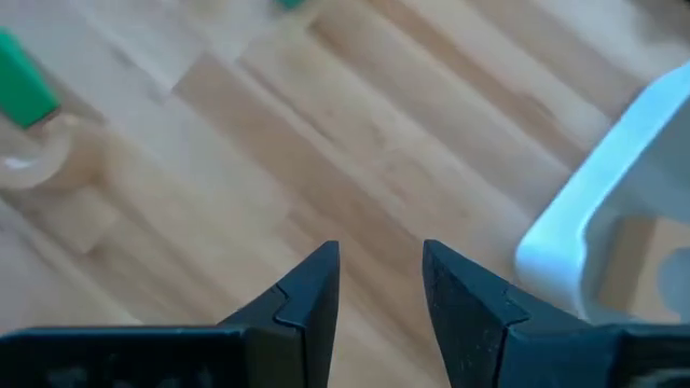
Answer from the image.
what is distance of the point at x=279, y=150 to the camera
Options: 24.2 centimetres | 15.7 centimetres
24.2 centimetres
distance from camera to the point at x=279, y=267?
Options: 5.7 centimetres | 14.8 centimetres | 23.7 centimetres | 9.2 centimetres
23.7 centimetres
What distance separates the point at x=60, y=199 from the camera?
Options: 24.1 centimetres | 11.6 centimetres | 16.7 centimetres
24.1 centimetres
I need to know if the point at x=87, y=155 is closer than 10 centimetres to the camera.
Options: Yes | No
No
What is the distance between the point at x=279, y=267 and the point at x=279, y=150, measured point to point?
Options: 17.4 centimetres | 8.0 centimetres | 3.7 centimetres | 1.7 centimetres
8.0 centimetres
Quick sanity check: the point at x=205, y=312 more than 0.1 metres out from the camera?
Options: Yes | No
Yes
